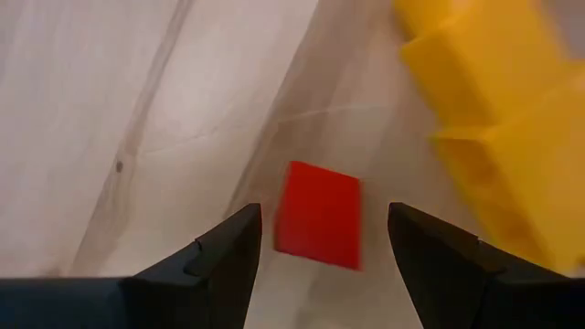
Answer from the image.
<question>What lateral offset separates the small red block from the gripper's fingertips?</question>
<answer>left by 0.1 centimeters</answer>
